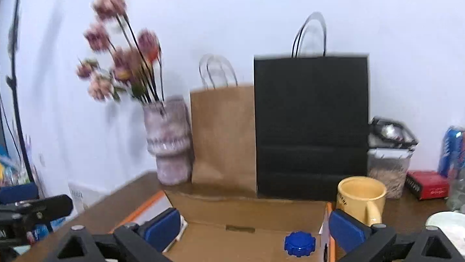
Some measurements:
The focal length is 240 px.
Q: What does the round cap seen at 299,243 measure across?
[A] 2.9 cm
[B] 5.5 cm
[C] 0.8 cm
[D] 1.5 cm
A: B
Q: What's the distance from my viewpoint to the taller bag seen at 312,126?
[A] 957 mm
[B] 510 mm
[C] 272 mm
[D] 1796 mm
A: B
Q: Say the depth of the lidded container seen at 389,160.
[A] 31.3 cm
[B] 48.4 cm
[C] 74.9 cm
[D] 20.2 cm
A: B
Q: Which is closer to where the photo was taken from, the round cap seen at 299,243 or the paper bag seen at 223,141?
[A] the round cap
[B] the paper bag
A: A
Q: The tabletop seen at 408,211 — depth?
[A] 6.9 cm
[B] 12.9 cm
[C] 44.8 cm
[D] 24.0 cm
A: C
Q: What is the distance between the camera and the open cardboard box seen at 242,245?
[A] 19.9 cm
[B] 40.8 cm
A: B
